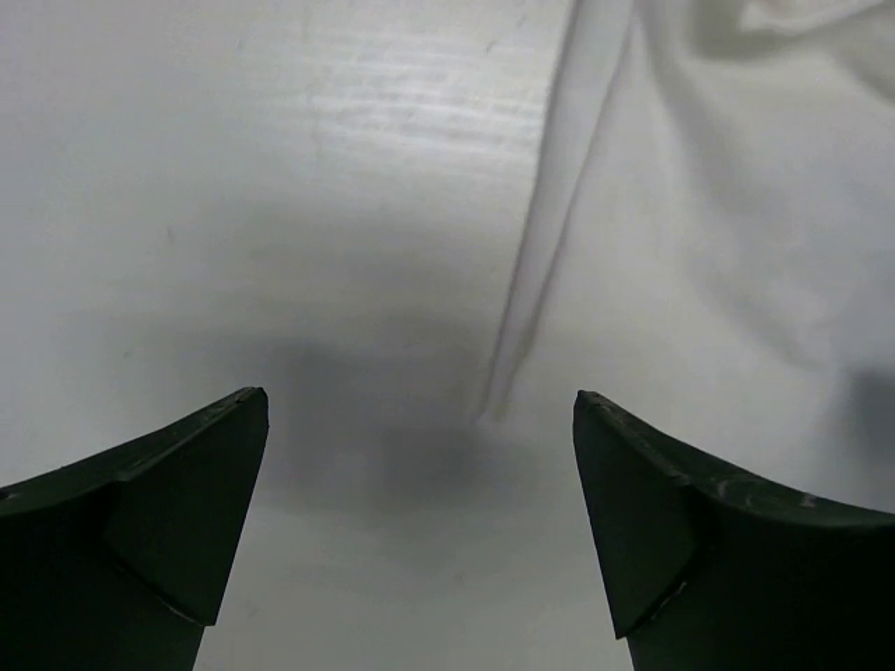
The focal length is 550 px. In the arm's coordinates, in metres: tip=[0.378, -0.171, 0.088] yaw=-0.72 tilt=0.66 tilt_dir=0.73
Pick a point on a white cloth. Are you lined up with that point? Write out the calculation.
White cloth: at (704, 283)
Going straight down, the gripper lands at: (407, 341)
Offset right in the image ~ 0.118 m
Offset up in the image ~ 0.023 m
Image right, in the arm's axes = (cos(yaw), sin(yaw)) = (cos(-0.72), sin(-0.72)) = (0.752, -0.659)
Image up, in the arm's axes = (-sin(yaw), cos(yaw)) = (0.659, 0.752)
Move = offset right * image right + offset up * image up = 0.118 * (0.752, -0.659) + 0.023 * (0.659, 0.752) = (0.104, -0.060) m
New position = tip + move = (0.378, -0.171) + (0.104, -0.060) = (0.482, -0.231) m
Distance to move = sqrt(0.104**2 + (-0.060)**2) = 0.120 m
Lined up (within 0.02 m)? 0.120 >= 0.02, so no
